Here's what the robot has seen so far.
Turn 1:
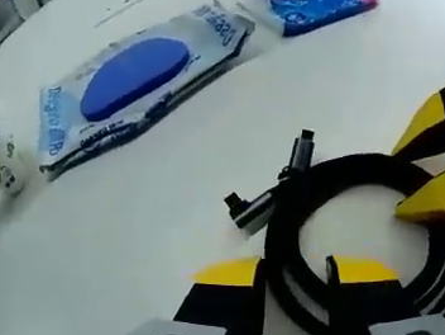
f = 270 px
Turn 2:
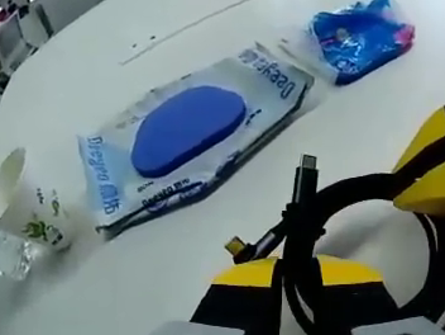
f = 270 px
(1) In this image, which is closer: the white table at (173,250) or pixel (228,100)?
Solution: the white table at (173,250)
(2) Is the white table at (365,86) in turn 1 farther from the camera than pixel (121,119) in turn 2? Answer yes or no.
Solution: no
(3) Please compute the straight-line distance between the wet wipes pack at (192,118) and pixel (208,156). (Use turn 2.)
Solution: 4.1 cm
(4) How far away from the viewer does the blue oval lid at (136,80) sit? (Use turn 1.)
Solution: 21.2 cm
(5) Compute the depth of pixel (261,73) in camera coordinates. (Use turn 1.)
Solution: 19.6 cm
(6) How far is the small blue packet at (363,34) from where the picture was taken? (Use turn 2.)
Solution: 23.1 cm
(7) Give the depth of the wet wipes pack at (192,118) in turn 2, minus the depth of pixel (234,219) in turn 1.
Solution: 9.6 cm
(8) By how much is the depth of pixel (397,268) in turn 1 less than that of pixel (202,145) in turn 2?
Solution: 10.9 cm
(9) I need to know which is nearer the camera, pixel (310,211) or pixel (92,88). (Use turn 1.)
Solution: pixel (310,211)
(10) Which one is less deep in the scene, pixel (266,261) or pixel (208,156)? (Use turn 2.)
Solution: pixel (266,261)
